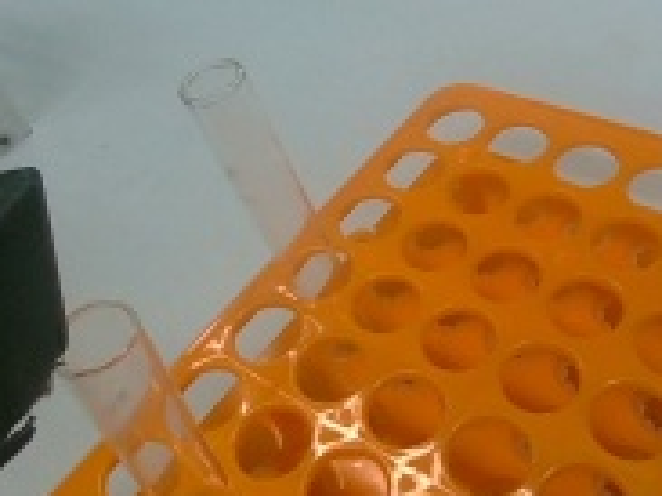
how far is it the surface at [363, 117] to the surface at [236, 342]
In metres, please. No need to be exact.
Straight line: 0.15 m.
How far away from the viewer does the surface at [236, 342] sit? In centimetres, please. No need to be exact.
22 cm from the camera.
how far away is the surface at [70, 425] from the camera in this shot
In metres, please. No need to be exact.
The depth is 0.27 m.
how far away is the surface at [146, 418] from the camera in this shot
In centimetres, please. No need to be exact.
About 14 cm from the camera.
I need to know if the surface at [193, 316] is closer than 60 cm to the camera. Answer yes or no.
Yes
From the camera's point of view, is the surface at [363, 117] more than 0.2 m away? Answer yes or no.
Yes
